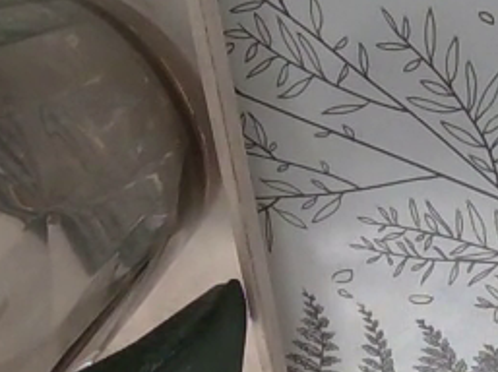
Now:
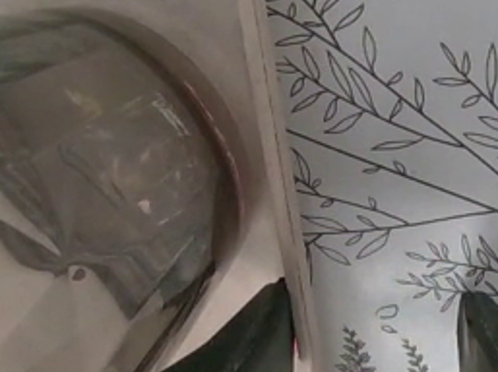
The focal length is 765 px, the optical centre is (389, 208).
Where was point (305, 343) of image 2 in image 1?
[256, 308]
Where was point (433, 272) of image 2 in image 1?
[384, 236]
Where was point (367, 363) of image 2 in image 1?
[326, 327]
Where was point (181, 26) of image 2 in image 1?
out of view
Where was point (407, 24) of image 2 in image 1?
out of view
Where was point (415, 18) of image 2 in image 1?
out of view
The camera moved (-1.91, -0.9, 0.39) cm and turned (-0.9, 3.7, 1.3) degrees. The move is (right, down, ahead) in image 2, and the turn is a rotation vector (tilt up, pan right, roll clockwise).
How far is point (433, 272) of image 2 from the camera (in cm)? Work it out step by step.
Same point in image 1: (384, 236)
Lens distortion: small
With the camera's turn undone = (384, 236) rotated by (0.9, -3.7, -1.3) degrees = (335, 225)
Disparity in x = 335 − 433 = -98 px
Pixels from centre = 335 − 389 = -54 px
Depth = (focal length × move right − pixels from centre × move ahead) / disparity = (765 × (-1.91) − (-54) × 0.39) / (-98) = (-1461.15 − (-21.06)) / (-98) = -1440.09 / (-98) = 14.7 cm
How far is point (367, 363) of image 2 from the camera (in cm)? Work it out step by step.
Same point in image 1: (326, 327)
Lens distortion: small
With the camera's turn undone = (326, 327) rotated by (0.9, -3.7, -1.3) degrees = (279, 318)
Disparity in x = 279 − 367 = -88 px
Pixels from centre = 279 − 389 = -110 px
Depth = (focal length × move right − pixels from centre × move ahead) / disparity = (765 × (-1.91) − (-110) × 0.39) / (-88) = (-1461.15 − (-42.9)) / (-88) = -1418.25 / (-88) = 16.1 cm
